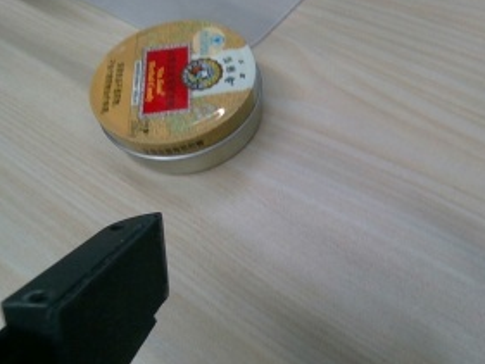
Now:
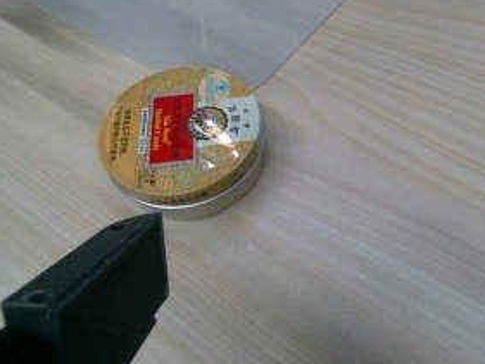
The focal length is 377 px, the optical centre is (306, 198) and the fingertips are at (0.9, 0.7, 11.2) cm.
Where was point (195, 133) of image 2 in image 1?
[190, 83]
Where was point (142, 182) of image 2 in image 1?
[135, 131]
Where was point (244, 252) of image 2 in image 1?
[242, 205]
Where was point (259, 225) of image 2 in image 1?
[258, 177]
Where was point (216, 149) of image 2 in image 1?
[211, 98]
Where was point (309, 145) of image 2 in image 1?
[308, 101]
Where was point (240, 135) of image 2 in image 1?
[236, 85]
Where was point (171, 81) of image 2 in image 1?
[165, 35]
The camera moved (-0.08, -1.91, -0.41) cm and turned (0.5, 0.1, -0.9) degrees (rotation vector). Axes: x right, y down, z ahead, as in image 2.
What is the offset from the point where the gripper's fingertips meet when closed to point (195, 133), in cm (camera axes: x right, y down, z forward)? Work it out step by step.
Same point in image 1: (190, 83)
Lens distortion: small
Without the rotation = (190, 83) rotated by (-0.5, -0.1, 0.9) degrees = (191, 85)
Shift in y = 85 - 133 = -48 px
Pixels from centre = 85 - 198 = -113 px
Depth = (focal length * move down - pixels from centre * move ahead) / shift = (377 * (-1.91) - (-113) * (-0.41)) / (-48) = (-720.07 - 46.33) / (-48) = -766.4 / (-48) = 16.0 cm
Right of the camera = (x - centre x) * depth / focal length = (195 - 306) * 16.0 / 377 = -4.7 cm
Down from the camera = (y - centre y) * depth / focal length = (133 - 198) * 16.0 / 377 = -2.8 cm
Offset = (right, down, depth) - fingertips = (-4.7, -2.8, 16.0) - (0.9, 0.7, 11.2) = (-5.6, -3.5, 4.8) cm
Between the fingers? no
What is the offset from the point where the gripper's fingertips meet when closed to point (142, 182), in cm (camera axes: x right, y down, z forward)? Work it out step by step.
Same point in image 1: (135, 131)
Lens distortion: small
Without the rotation = (135, 131) rotated by (-0.5, -0.1, 0.9) degrees = (136, 132)
Shift in y = 132 - 182 = -50 px
Pixels from centre = 132 - 198 = -66 px
Depth = (focal length * move down - pixels from centre * move ahead) / shift = (377 * (-1.91) - (-66) * (-0.41)) / (-50) = (-720.07 - 27.06) / (-50) = -747.13 / (-50) = 14.9 cm
Right of the camera = (x - centre x) * depth / focal length = (142 - 306) * 14.9 / 377 = -6.5 cm
Down from the camera = (y - centre y) * depth / focal length = (182 - 198) * 14.9 / 377 = -0.6 cm
Offset = (right, down, depth) - fingertips = (-6.5, -0.6, 14.9) - (0.9, 0.7, 11.2) = (-7.4, -1.3, 3.7) cm
Between the fingers? no
